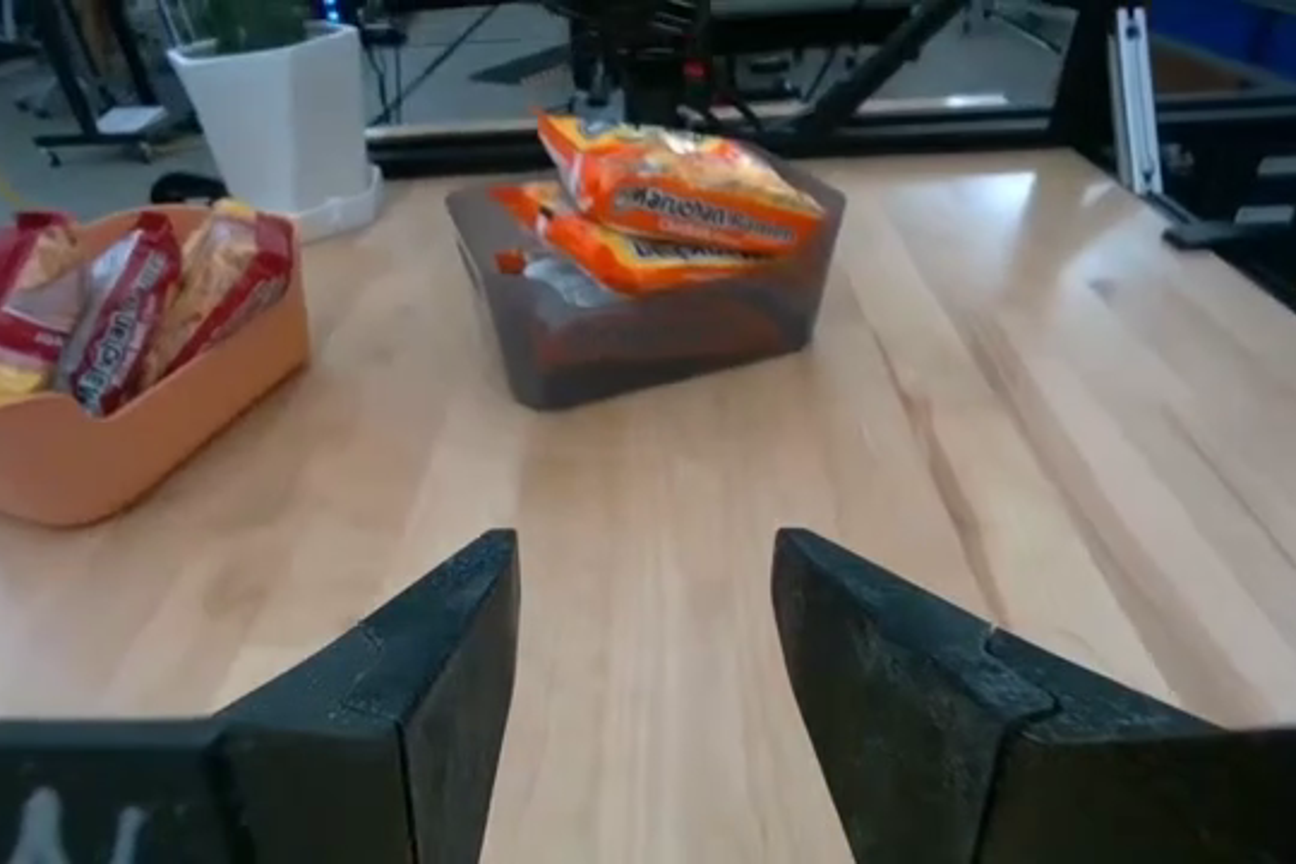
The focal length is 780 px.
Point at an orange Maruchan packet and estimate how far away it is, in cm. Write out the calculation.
Pixel: (668, 183)
Endpoints: (558, 167), (819, 207)
Span in pixels = √((819 - 558)² + (207 - 167)²) = 264 px
Actual span ≈ 13.4 cm
Depth = focal length × actual span / span in pixels = 780 × 13.4 / 264 = 39.6 cm
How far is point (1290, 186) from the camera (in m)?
0.658
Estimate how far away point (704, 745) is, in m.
0.251
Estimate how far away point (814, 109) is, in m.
0.677
